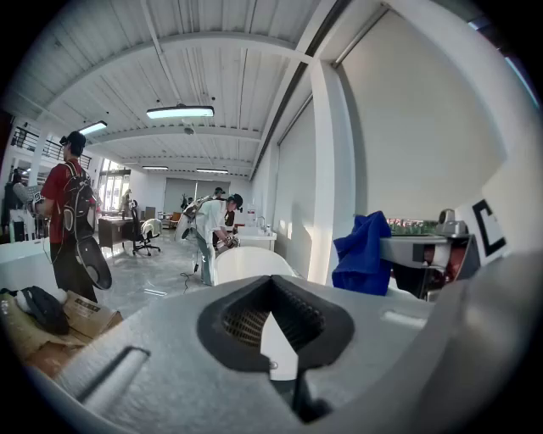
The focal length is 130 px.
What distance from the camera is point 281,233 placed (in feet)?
6.56

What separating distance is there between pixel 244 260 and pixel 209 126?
9.054ft

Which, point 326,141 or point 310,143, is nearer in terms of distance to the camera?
point 326,141

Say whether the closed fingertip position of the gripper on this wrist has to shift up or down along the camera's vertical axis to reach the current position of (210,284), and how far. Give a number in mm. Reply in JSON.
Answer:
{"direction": "down", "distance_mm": 918}

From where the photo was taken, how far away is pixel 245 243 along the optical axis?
5.294 ft

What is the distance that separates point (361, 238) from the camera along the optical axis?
0.555ft

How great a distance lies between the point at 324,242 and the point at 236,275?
34.12 inches

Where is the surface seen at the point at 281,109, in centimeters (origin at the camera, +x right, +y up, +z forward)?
(15.7, 172.8, 171.8)

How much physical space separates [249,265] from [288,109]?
2203 mm

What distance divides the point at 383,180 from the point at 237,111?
248.2cm

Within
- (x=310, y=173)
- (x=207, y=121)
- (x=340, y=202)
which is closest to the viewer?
(x=340, y=202)

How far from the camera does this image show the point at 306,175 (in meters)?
1.38

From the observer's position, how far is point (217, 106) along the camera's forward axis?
1710 mm

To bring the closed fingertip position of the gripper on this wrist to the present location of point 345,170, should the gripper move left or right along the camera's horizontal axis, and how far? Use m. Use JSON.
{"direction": "right", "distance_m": 0.454}

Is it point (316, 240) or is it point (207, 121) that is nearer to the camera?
point (316, 240)

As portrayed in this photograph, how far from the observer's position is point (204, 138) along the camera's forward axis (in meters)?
2.60

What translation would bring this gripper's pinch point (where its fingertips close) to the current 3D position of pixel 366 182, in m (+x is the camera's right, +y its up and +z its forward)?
(0.548, 0.250, 0.524)

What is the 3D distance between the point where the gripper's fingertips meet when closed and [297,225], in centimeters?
143.3

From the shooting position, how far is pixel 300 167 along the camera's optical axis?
153.4 centimetres

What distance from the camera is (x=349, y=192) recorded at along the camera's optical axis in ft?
2.34

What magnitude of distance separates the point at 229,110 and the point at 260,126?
0.72m

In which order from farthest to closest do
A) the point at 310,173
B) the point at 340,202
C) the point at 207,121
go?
the point at 207,121, the point at 310,173, the point at 340,202

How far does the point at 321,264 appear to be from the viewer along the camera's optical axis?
2.510 feet

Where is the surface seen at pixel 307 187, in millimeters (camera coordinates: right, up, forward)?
(393, 312, 1352)

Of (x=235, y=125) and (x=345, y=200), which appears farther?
(x=235, y=125)

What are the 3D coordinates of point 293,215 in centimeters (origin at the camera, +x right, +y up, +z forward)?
(28.8, 0.6, 162.9)

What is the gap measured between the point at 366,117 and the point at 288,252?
1.59 metres
